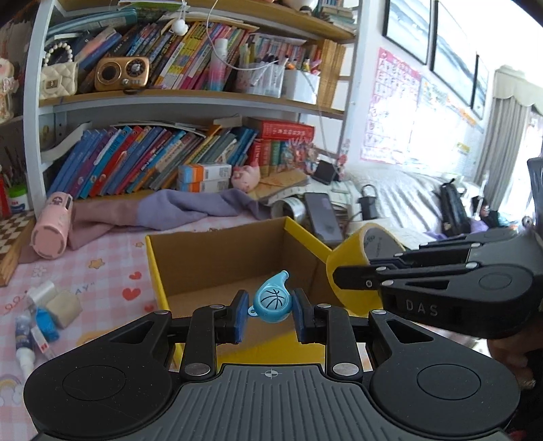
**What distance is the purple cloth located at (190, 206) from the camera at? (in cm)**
around 63.3 centimeters

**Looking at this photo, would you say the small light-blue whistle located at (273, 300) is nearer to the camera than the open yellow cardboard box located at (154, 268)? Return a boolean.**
true

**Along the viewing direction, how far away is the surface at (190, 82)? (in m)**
around 0.580 meters

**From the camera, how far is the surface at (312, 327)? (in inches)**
around 3.8 inches

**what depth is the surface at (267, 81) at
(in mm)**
around 594 millimeters

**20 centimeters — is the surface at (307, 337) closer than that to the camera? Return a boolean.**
true

